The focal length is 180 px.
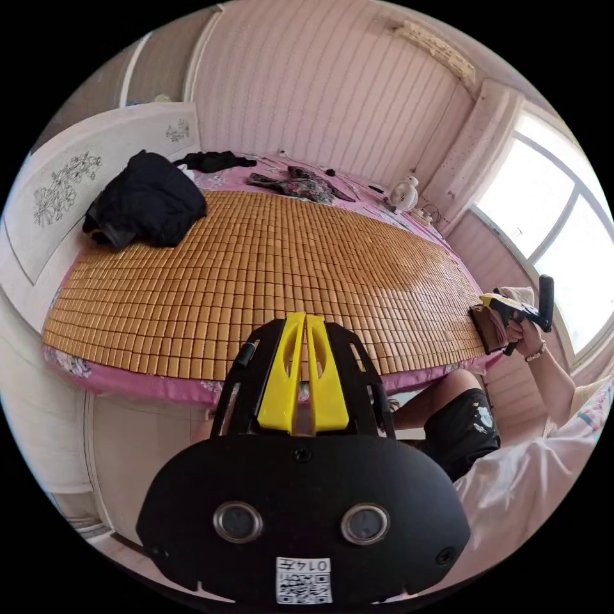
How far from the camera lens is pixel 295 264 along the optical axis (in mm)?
521

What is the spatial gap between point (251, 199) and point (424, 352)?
90.7cm

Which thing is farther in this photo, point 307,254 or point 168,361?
point 307,254

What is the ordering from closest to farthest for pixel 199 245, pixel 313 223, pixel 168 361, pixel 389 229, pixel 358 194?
pixel 168 361 → pixel 199 245 → pixel 313 223 → pixel 389 229 → pixel 358 194

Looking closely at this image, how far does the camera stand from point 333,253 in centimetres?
61.0

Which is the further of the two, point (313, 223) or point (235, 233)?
point (313, 223)

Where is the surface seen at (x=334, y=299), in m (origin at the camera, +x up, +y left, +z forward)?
(0.037, -0.064, 0.486)

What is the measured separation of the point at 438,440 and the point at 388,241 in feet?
2.809

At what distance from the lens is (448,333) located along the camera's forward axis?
565 millimetres

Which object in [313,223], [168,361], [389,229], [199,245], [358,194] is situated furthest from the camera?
[358,194]

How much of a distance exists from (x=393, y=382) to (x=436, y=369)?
19.3 centimetres

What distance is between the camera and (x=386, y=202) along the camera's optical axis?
1.262 metres

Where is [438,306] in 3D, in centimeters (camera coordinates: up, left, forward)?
(2.5, -53.2, 63.8)

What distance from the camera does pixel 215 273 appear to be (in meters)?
0.421

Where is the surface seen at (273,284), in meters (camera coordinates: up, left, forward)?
(0.071, 0.095, 0.451)

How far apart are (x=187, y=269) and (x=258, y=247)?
0.721ft

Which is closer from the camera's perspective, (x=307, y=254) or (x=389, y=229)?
(x=307, y=254)

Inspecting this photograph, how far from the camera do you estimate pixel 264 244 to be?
21.09 inches

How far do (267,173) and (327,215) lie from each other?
0.663m

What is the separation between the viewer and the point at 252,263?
47.6 centimetres

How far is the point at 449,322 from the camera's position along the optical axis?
605 mm

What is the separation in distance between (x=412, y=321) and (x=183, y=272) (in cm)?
69.1

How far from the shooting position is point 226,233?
520mm
